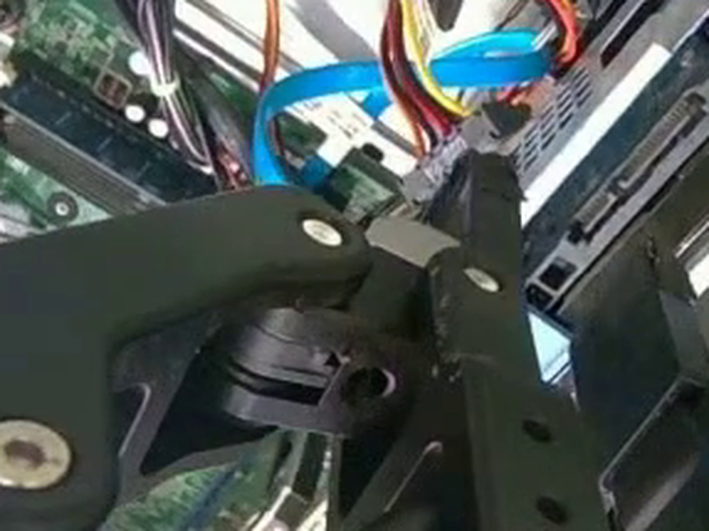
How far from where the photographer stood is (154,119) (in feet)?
1.15

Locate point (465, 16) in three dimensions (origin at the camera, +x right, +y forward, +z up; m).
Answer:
(0.039, 0.338, 0.085)

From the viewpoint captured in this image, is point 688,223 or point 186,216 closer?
point 186,216

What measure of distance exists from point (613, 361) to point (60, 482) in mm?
90

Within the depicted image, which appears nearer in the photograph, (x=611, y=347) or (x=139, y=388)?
(x=139, y=388)

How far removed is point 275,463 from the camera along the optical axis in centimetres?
37.3

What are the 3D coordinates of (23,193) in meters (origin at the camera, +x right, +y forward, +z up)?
(-0.120, 0.383, 0.026)

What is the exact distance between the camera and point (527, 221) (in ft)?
0.70

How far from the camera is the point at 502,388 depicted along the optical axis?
9.1 centimetres

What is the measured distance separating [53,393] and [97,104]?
29.5 cm

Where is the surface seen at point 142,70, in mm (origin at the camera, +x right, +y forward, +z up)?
(-70, 344, 65)

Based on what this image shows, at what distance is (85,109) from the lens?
0.35 meters

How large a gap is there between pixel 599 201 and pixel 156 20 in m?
0.13

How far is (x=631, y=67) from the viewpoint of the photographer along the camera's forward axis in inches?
7.77

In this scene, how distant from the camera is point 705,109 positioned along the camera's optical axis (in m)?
0.19

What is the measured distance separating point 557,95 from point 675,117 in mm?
55

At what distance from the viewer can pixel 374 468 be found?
0.11m

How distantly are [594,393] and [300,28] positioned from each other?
0.24m

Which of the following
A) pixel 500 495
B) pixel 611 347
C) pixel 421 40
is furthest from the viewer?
pixel 421 40

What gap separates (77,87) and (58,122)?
0.074ft

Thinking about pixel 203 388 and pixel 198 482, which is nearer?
pixel 203 388

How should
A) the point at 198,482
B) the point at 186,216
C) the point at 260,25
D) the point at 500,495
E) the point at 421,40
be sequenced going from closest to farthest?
the point at 500,495 < the point at 186,216 < the point at 421,40 < the point at 260,25 < the point at 198,482

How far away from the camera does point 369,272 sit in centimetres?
11.7
